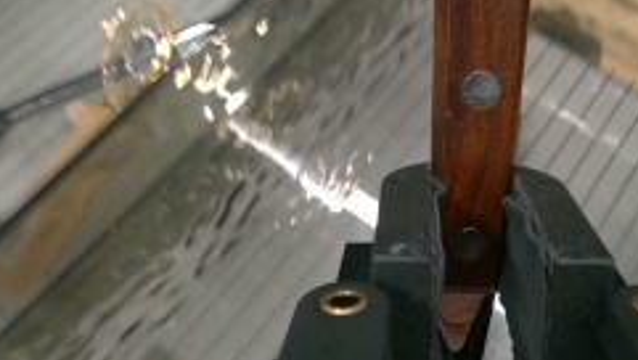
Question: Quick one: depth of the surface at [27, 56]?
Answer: 10.9 inches.

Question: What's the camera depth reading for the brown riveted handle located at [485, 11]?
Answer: 3.0 inches.

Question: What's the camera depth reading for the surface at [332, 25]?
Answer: 8.7 inches.

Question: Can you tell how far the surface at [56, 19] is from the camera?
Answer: 11.1 inches.

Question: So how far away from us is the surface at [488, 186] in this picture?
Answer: 3.4 inches.

